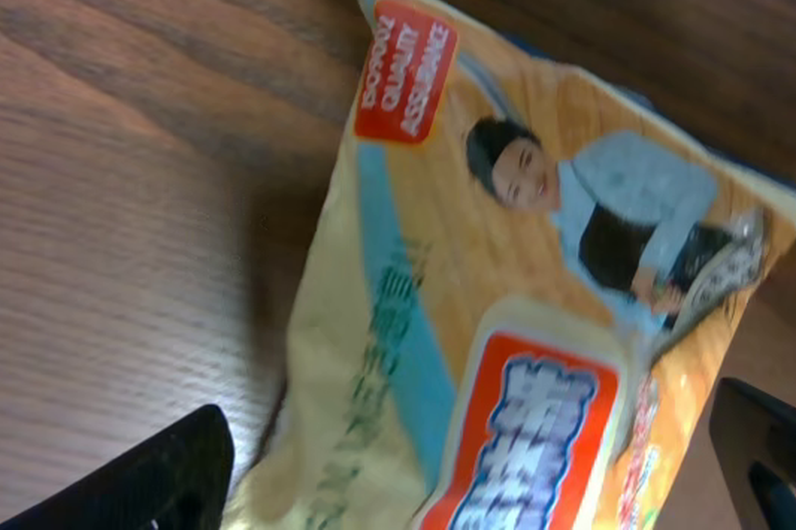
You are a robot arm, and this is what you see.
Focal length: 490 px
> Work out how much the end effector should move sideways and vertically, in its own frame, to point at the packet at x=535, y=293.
Right: 0.6 in, up: 0.9 in.
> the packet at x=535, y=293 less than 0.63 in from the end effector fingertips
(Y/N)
N.
